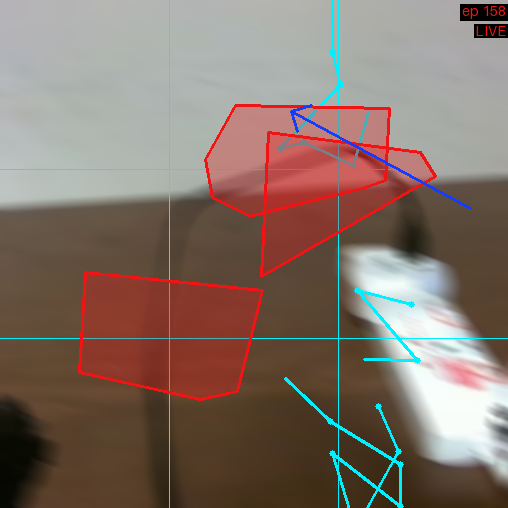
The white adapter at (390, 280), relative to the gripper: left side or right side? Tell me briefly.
Right, judging by the image.
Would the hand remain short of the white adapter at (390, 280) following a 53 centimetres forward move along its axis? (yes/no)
no
